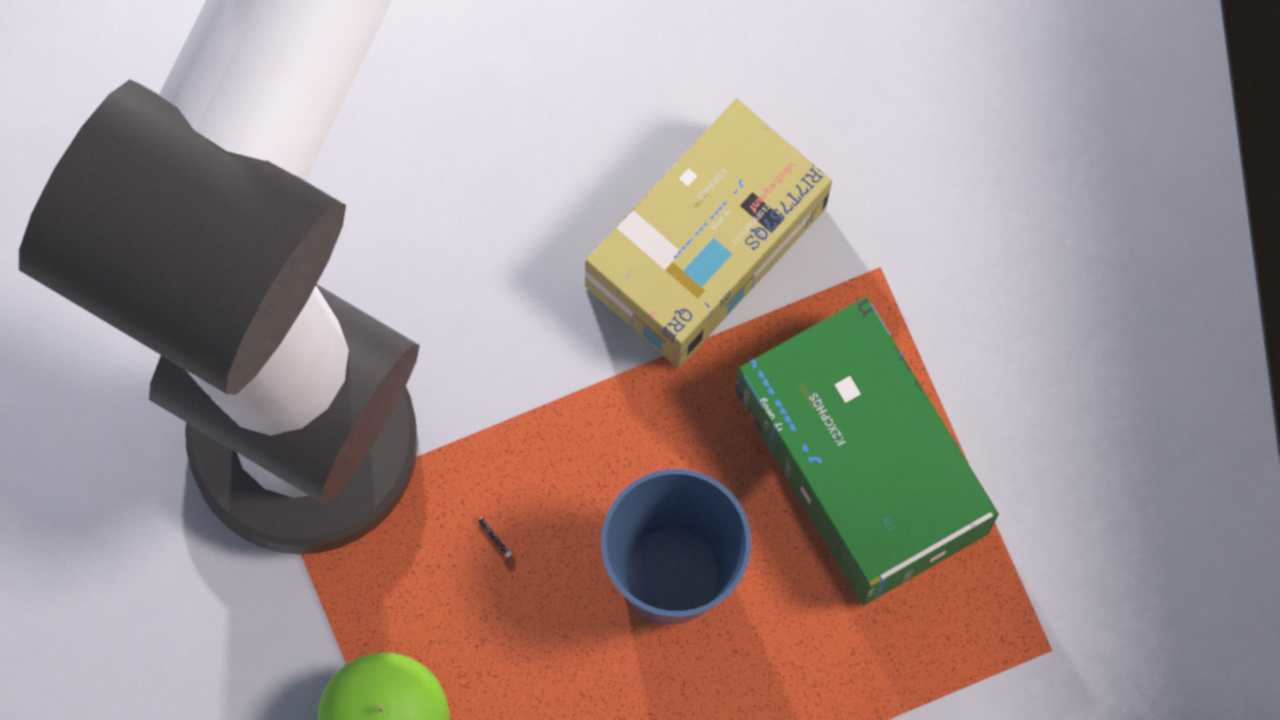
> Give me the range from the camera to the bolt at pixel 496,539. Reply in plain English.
From the viewpoint of this photo, the bolt at pixel 496,539 is 2.70 m away.
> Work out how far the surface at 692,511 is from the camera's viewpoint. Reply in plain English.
The distance between the lens and the surface at 692,511 is 2.67 m.
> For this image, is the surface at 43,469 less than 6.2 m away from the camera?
Yes.
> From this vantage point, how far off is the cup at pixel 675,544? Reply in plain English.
The cup at pixel 675,544 sits 2.71 m from the camera.
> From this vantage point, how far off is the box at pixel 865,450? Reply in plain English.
From the lens, the box at pixel 865,450 is about 2.66 m away.
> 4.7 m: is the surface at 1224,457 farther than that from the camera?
No.
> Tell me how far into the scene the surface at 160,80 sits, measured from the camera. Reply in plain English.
The surface at 160,80 lies at roughly 2.77 m from the camera.
